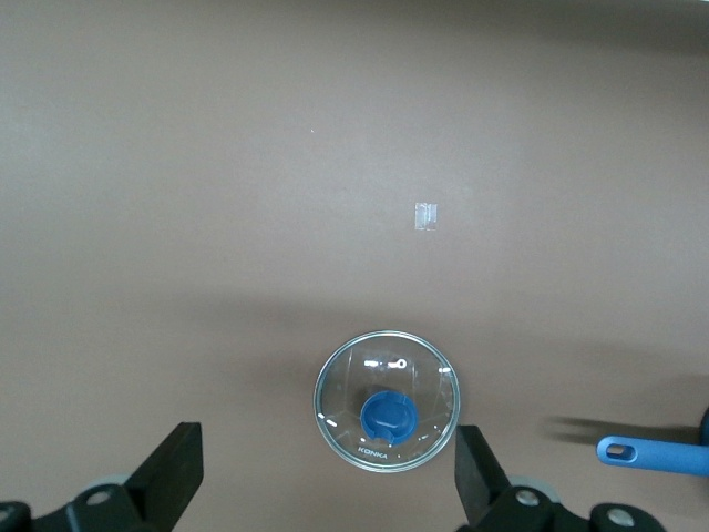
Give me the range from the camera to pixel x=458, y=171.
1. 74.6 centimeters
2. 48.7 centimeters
2.

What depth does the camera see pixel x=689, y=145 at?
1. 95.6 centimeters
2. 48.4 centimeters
2.

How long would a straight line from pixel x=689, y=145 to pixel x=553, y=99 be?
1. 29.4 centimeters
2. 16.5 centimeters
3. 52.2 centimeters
2.

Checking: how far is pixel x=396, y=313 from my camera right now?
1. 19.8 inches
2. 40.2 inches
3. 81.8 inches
1.

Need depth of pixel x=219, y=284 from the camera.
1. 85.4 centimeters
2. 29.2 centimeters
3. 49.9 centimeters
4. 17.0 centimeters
3.

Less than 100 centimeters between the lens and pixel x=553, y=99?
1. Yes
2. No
1.

